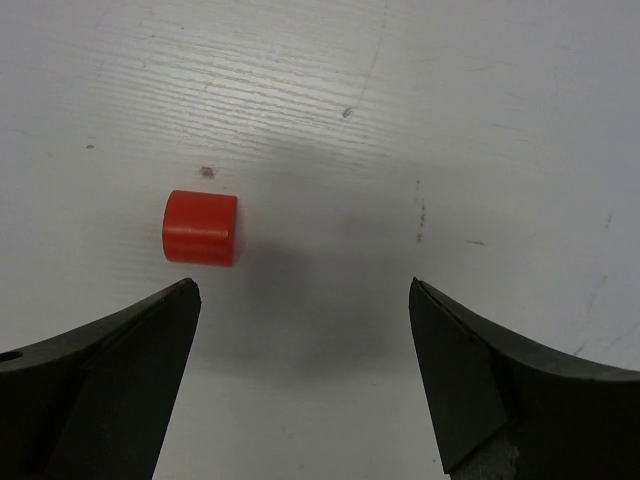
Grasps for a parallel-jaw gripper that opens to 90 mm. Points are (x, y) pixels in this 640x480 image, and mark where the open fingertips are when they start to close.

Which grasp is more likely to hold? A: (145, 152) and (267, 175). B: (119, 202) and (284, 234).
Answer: B

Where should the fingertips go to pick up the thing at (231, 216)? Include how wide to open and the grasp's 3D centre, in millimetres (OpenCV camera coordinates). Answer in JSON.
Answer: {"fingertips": [[145, 221], [258, 234]], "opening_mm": 55, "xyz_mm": [-57, -9, 192]}

